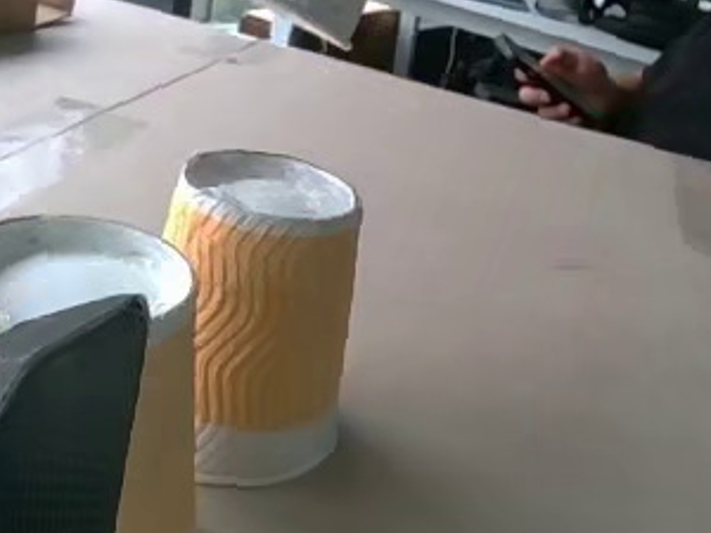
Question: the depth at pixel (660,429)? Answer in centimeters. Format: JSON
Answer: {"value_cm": 35.1}

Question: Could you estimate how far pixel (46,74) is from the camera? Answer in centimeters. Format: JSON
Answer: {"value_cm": 58.8}

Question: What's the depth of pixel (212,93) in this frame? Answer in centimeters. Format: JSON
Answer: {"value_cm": 63.1}

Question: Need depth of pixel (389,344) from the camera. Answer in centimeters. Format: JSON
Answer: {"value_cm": 37.0}

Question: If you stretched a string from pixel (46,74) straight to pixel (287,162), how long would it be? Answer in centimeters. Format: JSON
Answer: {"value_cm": 34.9}

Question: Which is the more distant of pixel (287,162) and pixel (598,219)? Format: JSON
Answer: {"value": "pixel (598,219)"}

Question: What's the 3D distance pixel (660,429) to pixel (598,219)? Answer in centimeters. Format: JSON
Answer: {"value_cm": 22.9}

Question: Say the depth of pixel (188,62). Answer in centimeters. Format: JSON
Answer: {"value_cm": 68.4}

